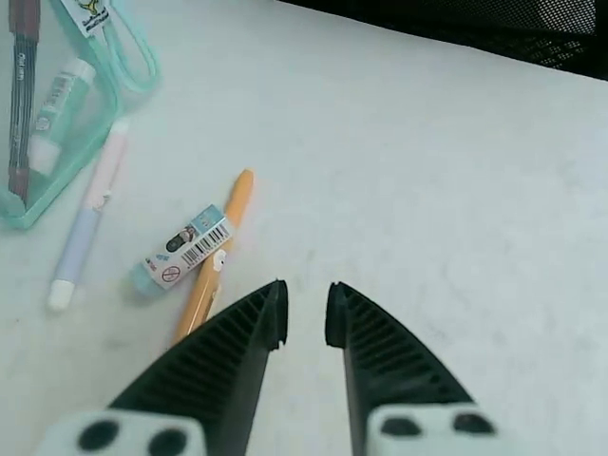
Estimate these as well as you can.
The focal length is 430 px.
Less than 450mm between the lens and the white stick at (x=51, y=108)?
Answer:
yes
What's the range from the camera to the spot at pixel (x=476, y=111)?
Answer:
About 344mm.
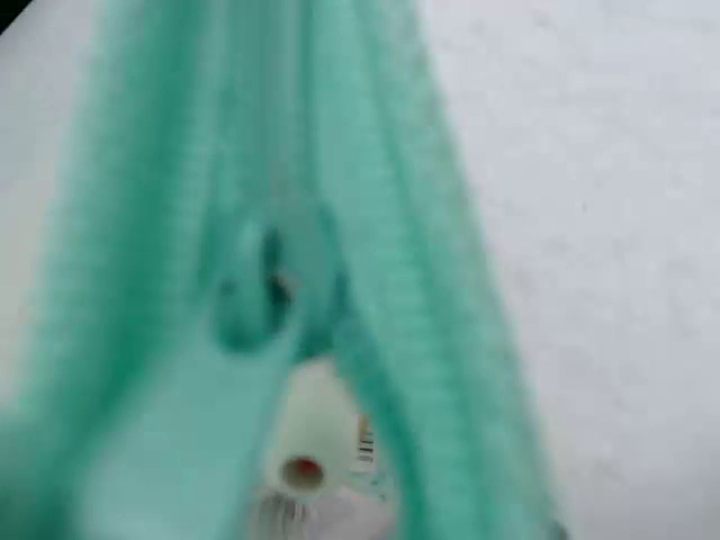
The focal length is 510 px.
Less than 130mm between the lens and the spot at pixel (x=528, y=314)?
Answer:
no
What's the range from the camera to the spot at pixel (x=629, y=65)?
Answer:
About 253mm.
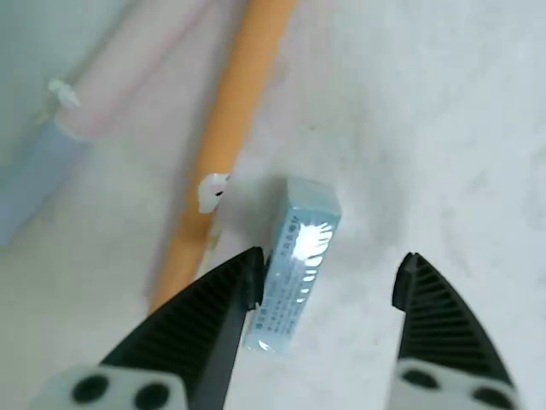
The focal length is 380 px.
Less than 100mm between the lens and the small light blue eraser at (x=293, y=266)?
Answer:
no
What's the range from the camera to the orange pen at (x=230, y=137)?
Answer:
About 117mm.
